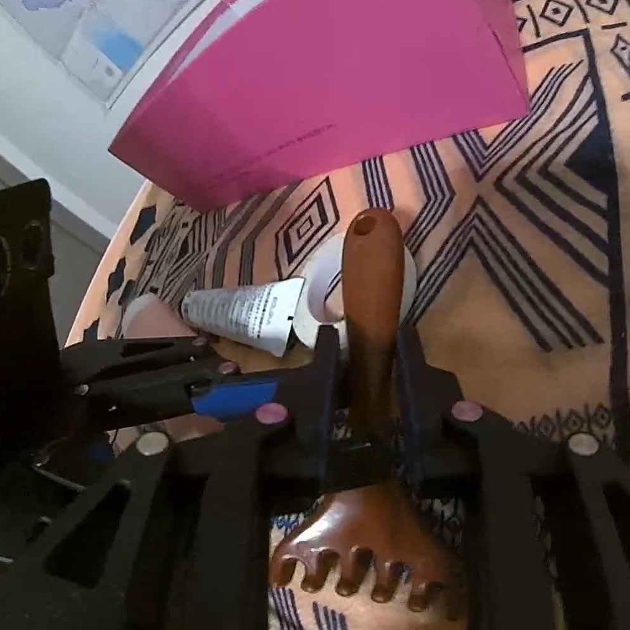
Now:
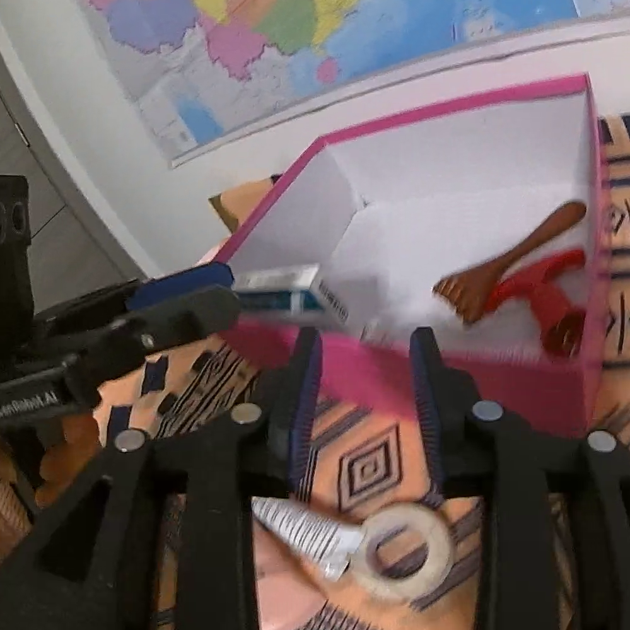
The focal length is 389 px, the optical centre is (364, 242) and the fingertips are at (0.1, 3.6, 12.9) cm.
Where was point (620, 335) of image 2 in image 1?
[535, 27]
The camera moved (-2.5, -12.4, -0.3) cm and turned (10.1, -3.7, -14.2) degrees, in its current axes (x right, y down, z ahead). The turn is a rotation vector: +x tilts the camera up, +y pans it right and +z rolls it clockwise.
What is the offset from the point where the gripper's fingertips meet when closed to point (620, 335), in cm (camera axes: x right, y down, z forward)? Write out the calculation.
Same point in image 1: (535, 27)
Lens distortion: too large to triangulate
Depth ≈ 20.4 cm
Right of the camera ≈ 16.4 cm
Down from the camera ≈ 6.0 cm
Offset = (right, down, depth) - fingertips = (16.4, 6.0, 20.4) - (0.1, 3.6, 12.9) = (16.3, 2.4, 7.5) cm
Between the fingers? no
